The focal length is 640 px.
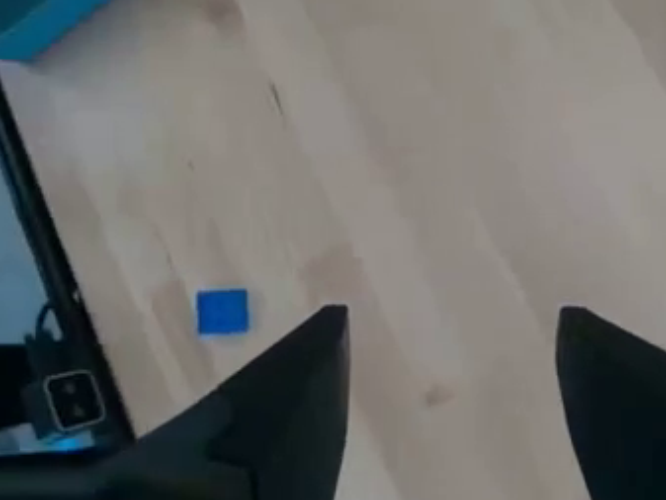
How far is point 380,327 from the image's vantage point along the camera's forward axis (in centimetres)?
46.3

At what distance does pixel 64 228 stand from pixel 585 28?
0.451 metres

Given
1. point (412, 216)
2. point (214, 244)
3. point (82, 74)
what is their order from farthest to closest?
1. point (82, 74)
2. point (214, 244)
3. point (412, 216)

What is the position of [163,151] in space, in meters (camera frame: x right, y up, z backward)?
(-0.136, 0.081, -0.534)

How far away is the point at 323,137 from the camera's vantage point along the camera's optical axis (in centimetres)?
47.9

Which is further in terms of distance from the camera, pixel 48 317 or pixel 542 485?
pixel 48 317

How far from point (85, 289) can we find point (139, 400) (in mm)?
105

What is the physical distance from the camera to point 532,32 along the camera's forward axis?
1.376ft

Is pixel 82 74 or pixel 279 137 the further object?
pixel 82 74

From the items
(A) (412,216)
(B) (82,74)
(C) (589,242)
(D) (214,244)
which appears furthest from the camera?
(B) (82,74)

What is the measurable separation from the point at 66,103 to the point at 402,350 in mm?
362

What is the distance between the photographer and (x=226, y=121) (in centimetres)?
51.1

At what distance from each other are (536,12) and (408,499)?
35.0 cm

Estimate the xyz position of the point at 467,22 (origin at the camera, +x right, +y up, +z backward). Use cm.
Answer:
(9.5, 16.0, -43.6)

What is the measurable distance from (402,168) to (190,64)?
0.199 m

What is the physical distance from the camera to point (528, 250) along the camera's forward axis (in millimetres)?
423

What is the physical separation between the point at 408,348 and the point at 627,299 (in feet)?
0.501

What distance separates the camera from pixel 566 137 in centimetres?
41.2

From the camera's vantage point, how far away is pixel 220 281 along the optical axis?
0.514 meters

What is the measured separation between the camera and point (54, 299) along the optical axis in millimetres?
568

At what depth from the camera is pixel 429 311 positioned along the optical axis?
1.475 ft

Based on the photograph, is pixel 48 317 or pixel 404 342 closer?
pixel 404 342

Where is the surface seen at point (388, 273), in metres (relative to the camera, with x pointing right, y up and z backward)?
(0.041, -0.017, -0.461)
